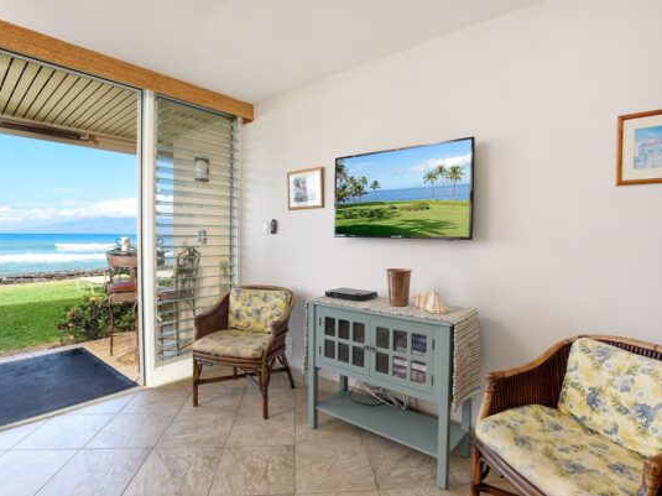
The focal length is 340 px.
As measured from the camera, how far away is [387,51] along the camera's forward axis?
2.40m

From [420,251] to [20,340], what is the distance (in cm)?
503

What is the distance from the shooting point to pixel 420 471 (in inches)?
72.9

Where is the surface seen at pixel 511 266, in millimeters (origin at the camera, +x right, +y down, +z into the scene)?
(1033, 106, 1989)

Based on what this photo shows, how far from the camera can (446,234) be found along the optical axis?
2.14 meters

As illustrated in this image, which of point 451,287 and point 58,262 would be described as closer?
point 451,287

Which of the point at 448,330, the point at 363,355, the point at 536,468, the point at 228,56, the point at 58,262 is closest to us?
the point at 536,468

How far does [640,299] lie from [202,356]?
8.53ft

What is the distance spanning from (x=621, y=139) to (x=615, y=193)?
10.0 inches

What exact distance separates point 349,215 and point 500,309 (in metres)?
1.19

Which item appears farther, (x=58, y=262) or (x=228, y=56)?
(x=58, y=262)

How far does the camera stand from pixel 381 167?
7.90 feet

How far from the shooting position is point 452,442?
190 centimetres

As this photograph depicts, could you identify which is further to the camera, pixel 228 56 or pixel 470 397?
pixel 228 56

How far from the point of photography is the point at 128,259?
351 centimetres

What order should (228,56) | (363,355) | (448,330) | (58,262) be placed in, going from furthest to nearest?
(58,262), (228,56), (363,355), (448,330)

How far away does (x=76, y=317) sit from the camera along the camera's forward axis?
4.56m

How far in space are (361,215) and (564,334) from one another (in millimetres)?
1405

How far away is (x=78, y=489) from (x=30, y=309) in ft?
17.5

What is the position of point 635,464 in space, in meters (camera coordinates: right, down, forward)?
(1.04, 0.74, 1.20)

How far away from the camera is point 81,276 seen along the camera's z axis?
7420 millimetres

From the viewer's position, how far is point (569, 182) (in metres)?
1.80

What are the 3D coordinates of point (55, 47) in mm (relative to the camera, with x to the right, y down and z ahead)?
(-1830, -1329, 2260)
